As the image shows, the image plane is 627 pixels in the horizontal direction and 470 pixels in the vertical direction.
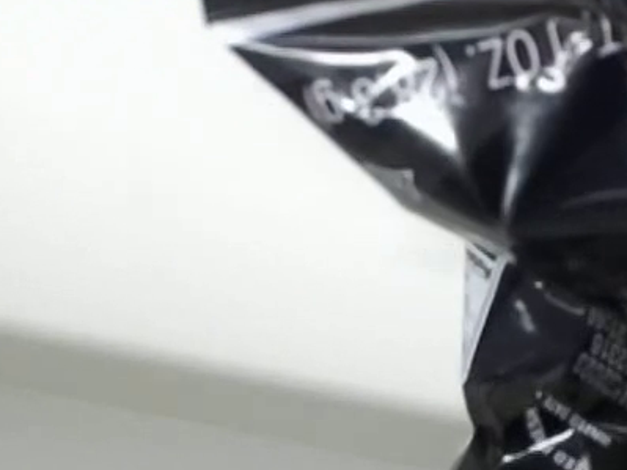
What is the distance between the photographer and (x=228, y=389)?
0.500 m

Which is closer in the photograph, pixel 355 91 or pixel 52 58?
pixel 355 91

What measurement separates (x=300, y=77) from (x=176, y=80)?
0.177 m

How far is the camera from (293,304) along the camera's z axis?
40.3cm

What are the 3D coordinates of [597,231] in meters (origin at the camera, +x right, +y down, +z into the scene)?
(0.032, 0.000, 0.126)

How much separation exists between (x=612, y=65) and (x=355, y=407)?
0.368 metres

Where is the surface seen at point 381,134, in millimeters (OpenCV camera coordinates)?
(8, -11, 128)

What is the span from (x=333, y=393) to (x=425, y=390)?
0.153 ft

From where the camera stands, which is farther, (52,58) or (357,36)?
(52,58)

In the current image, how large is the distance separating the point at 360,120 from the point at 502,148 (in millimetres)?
16

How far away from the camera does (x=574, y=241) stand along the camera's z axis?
0.127 metres

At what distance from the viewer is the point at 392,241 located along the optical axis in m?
0.340

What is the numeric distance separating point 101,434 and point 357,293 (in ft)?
0.715

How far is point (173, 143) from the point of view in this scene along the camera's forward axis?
1.079ft

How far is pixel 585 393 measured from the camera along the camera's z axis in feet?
0.451

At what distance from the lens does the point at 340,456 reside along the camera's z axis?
20.89 inches

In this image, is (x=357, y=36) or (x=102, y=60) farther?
(x=102, y=60)

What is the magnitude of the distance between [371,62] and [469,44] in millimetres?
11

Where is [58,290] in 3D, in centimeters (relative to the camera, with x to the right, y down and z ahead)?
(-9.4, 2.1, 45.0)

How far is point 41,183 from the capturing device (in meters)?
0.375

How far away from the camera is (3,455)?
0.552m
